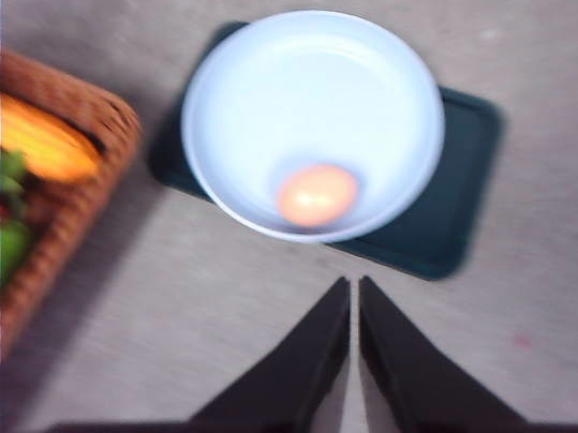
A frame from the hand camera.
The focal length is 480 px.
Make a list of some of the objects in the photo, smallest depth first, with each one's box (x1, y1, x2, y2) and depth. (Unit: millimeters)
- green vegetable: [0, 220, 31, 286]; 328 mm
- green vegetable: [0, 174, 23, 195]; 335 mm
- green vegetable: [0, 150, 27, 182]; 338 mm
- yellow corn: [0, 93, 100, 182]; 344 mm
- brown wicker basket: [0, 49, 140, 359]; 349 mm
- dark green tray: [149, 23, 503, 280]; 388 mm
- white plate: [182, 11, 444, 242]; 419 mm

